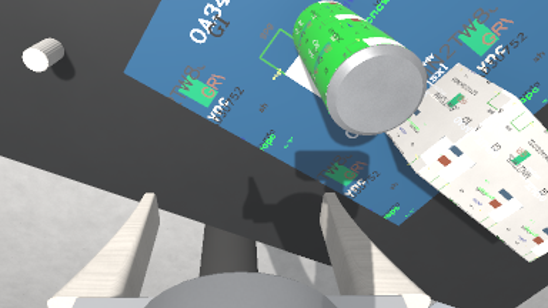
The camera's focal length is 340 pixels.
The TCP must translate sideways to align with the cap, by 15.7 cm left.
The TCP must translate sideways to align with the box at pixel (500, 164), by 21.2 cm right.
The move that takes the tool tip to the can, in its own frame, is 6.0 cm right, 4.4 cm up and 5.1 cm forward.
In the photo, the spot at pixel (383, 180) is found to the right of the gripper.
